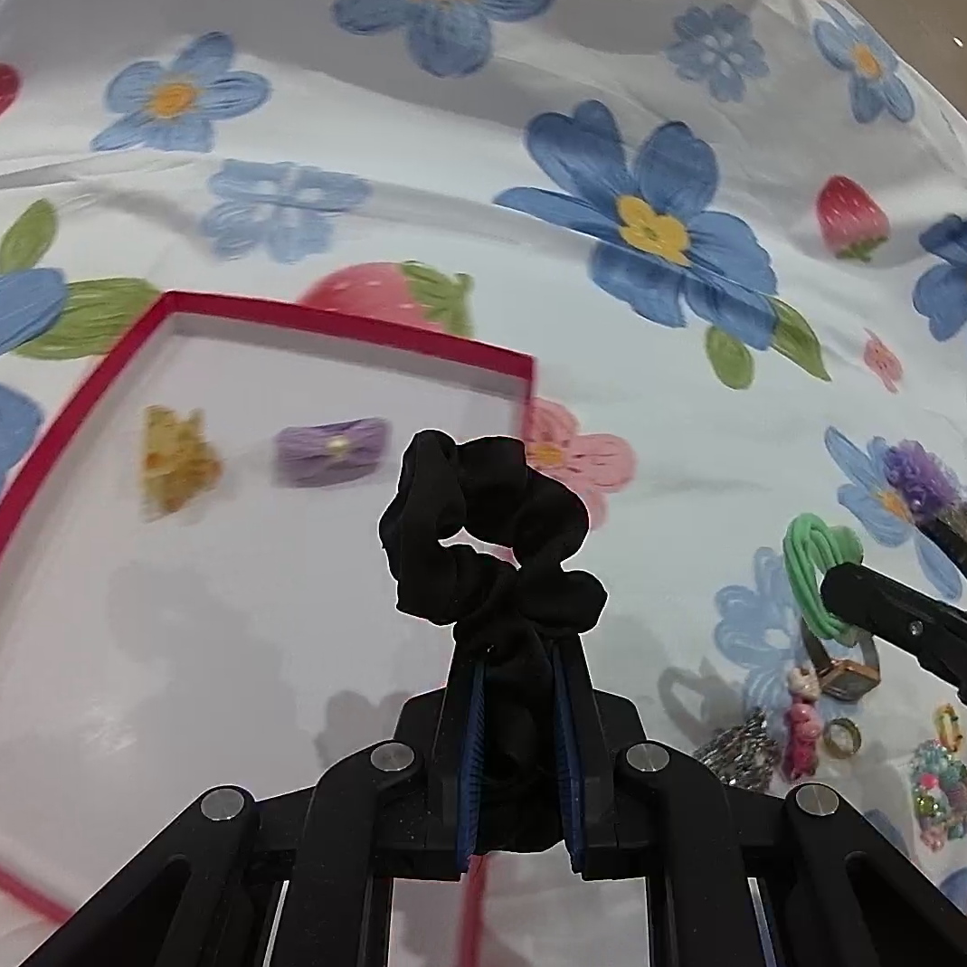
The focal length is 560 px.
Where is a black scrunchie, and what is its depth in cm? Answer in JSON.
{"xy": [484, 488], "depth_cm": 11.5}
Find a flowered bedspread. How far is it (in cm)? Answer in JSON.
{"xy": [584, 145], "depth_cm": 42.2}
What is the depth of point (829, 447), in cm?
38.3
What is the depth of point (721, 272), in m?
0.461
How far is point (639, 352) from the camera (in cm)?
34.8
